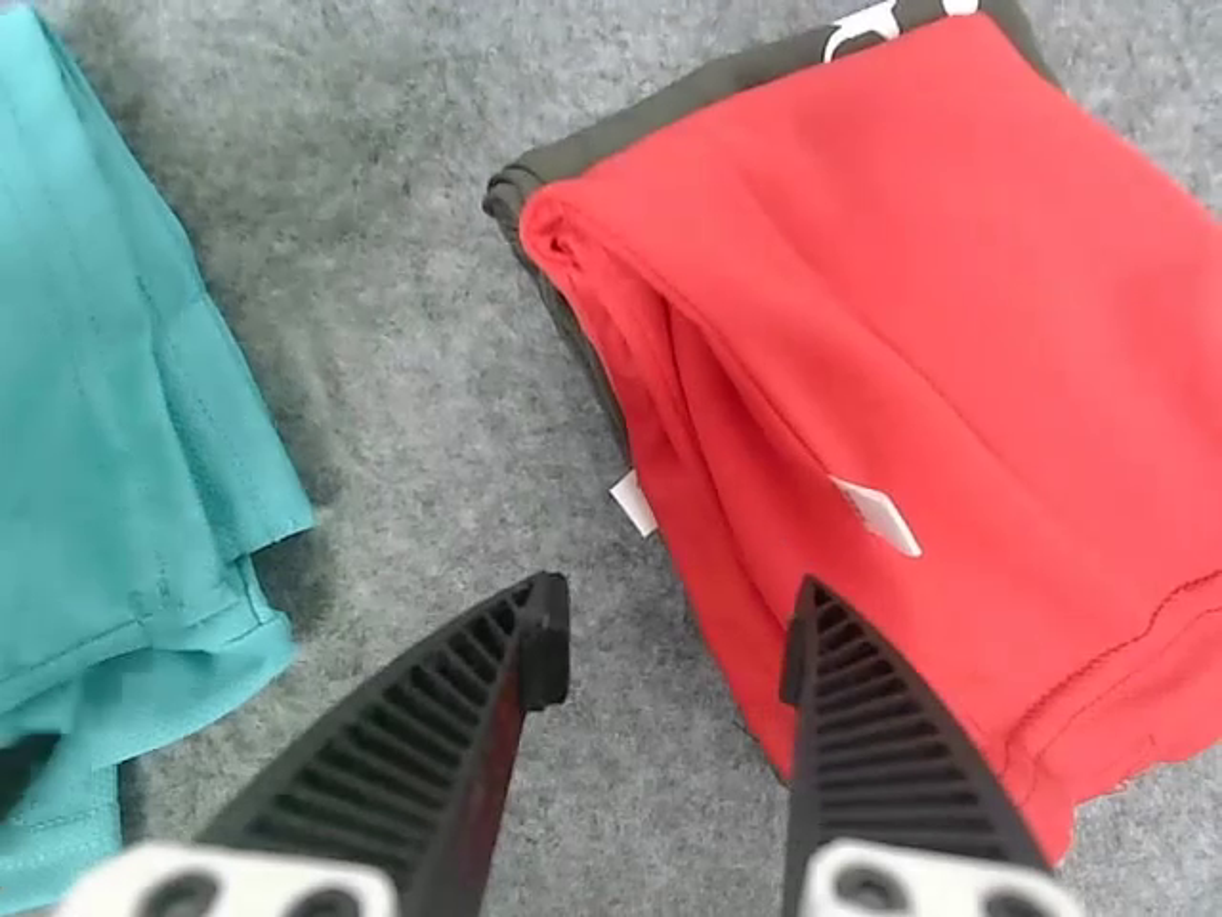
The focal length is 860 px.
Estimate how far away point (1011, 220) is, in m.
0.189
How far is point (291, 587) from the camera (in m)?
0.208
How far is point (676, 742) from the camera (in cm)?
21.4
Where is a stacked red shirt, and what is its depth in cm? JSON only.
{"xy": [919, 287], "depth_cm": 18.2}
